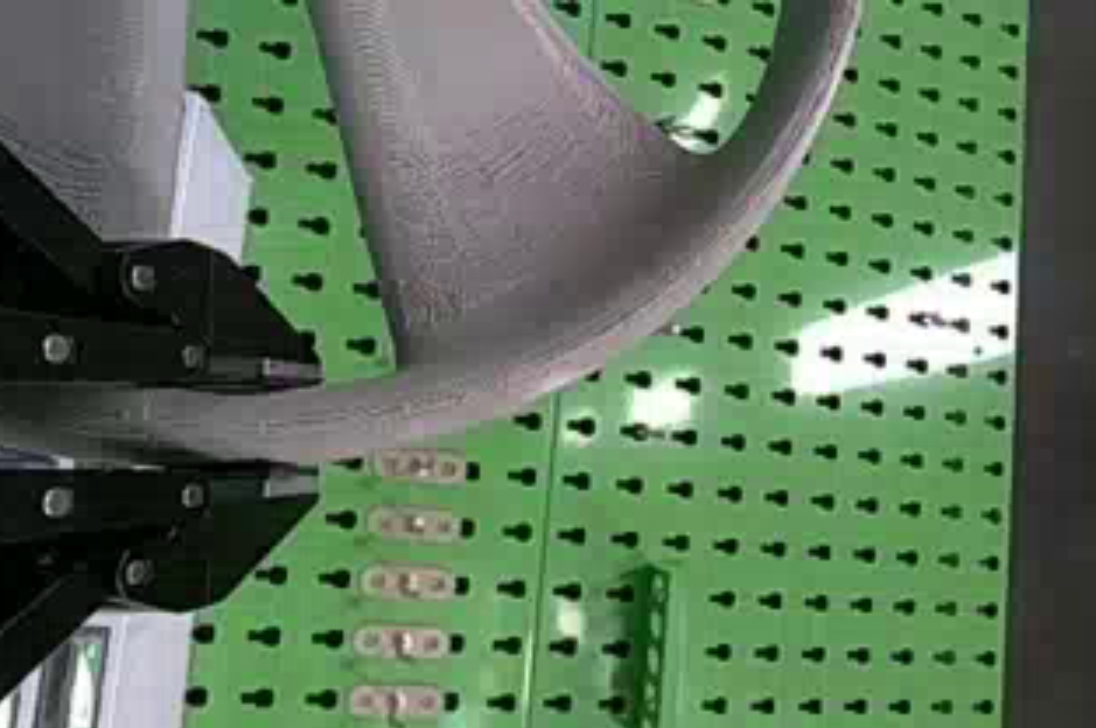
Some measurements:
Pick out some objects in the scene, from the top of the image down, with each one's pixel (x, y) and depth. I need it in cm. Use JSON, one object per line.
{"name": "beige metal hook plate", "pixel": [411, 467], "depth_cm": 65.0}
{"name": "beige metal hook plate", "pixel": [390, 523], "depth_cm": 64.2}
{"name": "beige metal hook plate", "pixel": [397, 582], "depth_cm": 64.0}
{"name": "beige metal hook plate", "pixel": [372, 642], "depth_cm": 63.3}
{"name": "beige metal hook plate", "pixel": [397, 705], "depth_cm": 63.1}

